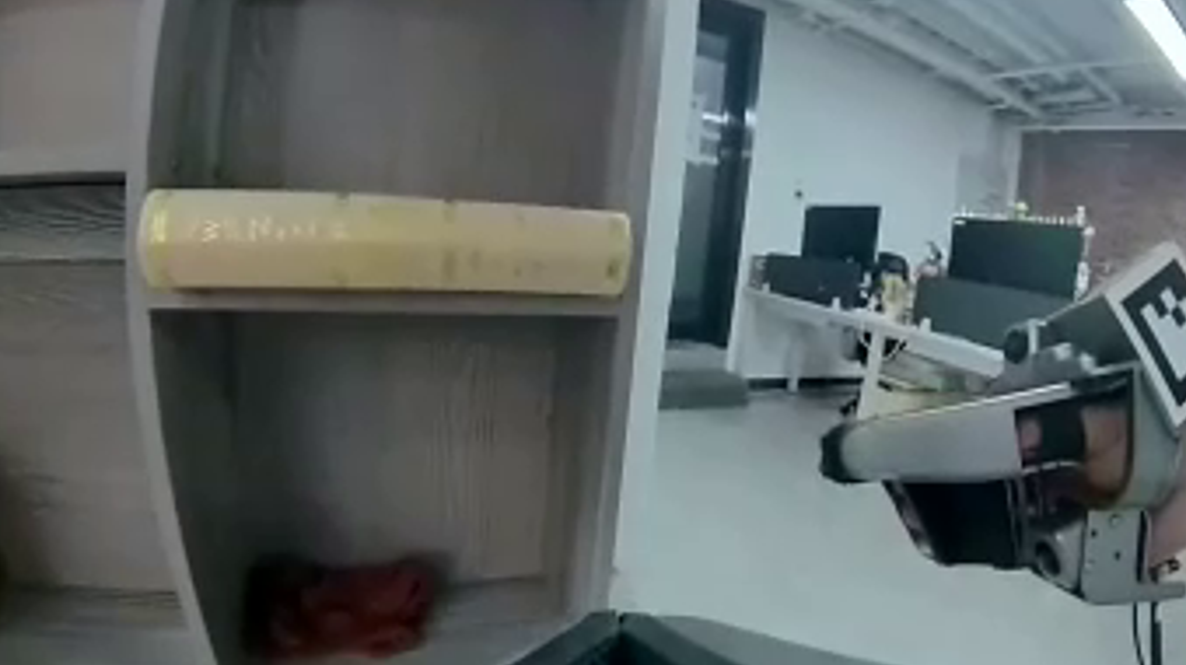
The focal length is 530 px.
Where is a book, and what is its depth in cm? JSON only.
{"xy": [383, 250], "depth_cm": 22.0}
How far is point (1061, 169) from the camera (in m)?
4.191
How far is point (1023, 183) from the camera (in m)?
4.608
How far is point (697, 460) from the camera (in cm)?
270.0
